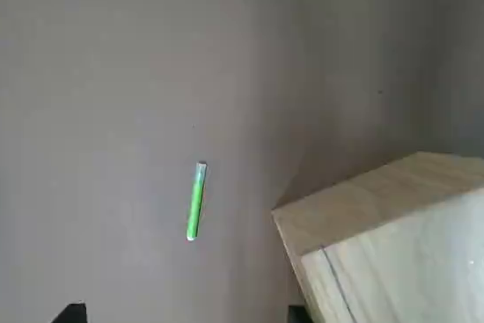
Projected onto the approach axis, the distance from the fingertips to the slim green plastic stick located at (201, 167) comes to 42 centimetres.
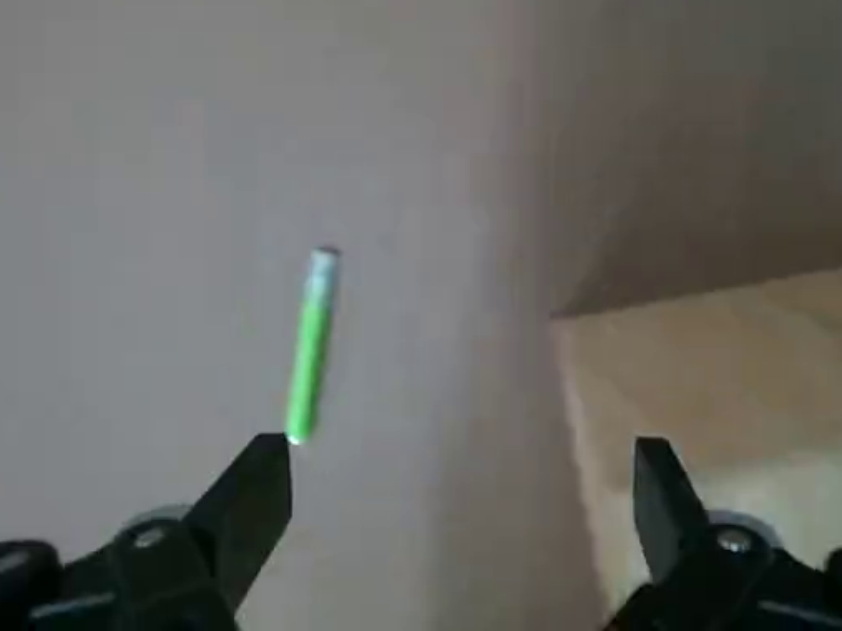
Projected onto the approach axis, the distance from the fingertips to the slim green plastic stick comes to 25 centimetres.
